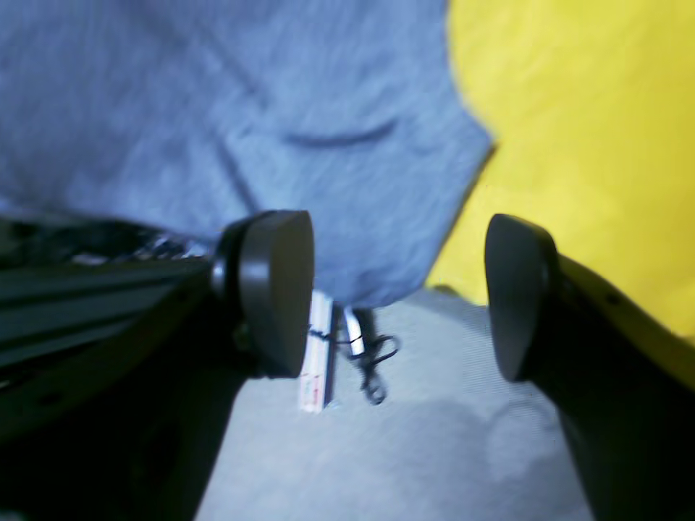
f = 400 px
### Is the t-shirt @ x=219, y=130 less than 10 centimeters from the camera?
No.

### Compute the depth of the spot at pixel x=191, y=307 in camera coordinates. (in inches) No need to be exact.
3 inches.

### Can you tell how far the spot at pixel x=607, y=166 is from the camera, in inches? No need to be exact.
That's 8 inches.

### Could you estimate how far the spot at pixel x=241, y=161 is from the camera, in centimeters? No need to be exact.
27 centimeters from the camera.

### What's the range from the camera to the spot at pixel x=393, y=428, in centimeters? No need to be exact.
101 centimeters.

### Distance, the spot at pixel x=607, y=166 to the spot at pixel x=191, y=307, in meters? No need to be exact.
The distance is about 0.23 meters.

